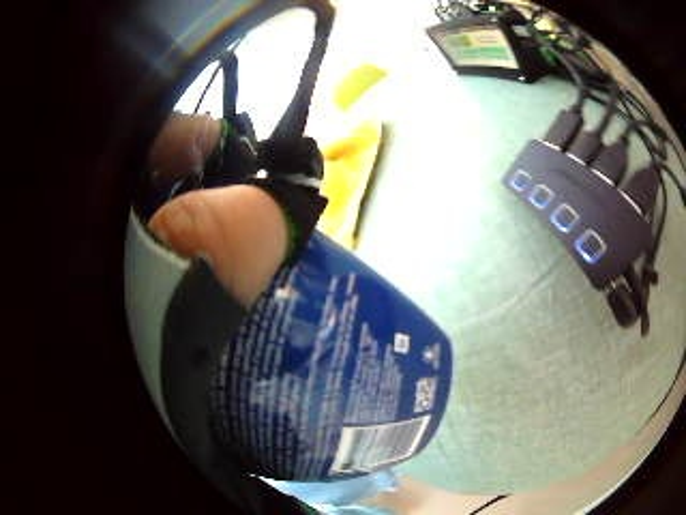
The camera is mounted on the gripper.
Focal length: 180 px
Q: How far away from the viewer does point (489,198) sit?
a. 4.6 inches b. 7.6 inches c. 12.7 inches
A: a
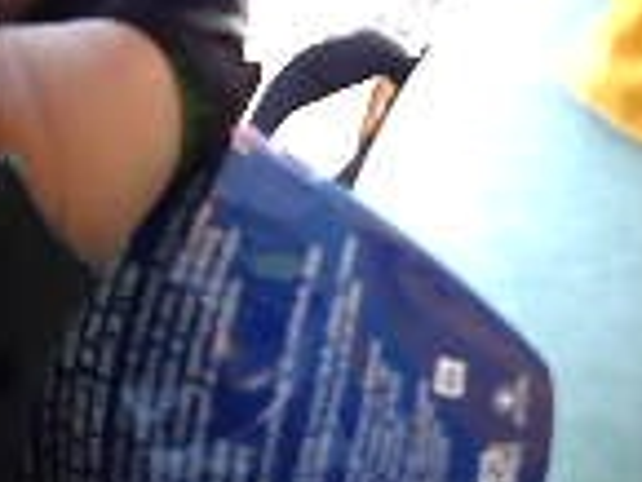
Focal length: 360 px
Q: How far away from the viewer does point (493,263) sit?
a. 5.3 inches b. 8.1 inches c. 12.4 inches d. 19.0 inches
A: b
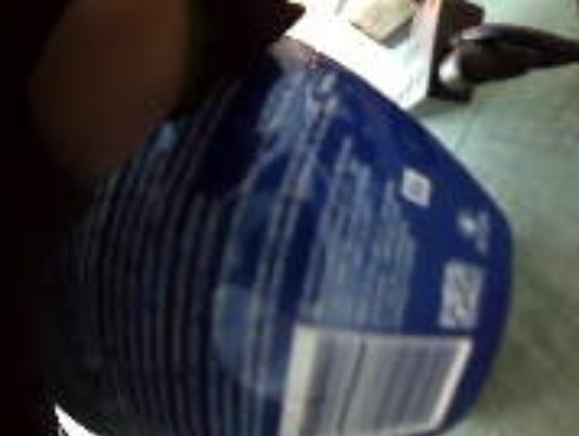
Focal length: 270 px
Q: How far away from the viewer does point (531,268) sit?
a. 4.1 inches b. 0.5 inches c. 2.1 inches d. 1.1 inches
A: c
